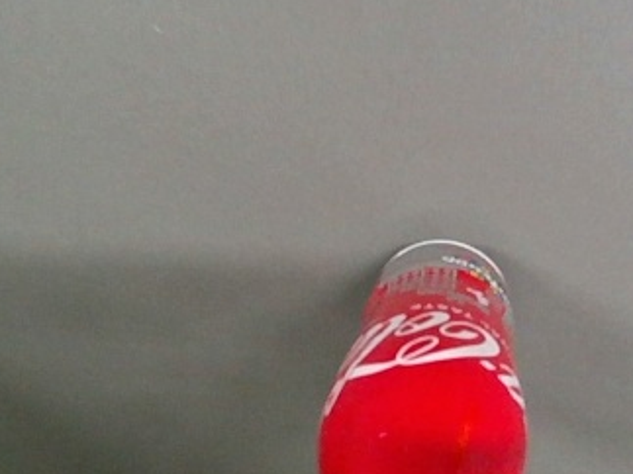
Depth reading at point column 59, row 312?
33.0 cm.
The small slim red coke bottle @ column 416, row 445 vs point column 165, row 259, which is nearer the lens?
The small slim red coke bottle @ column 416, row 445.
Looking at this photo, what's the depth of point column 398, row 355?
16.7 cm.
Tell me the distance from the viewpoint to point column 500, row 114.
27.9 cm.
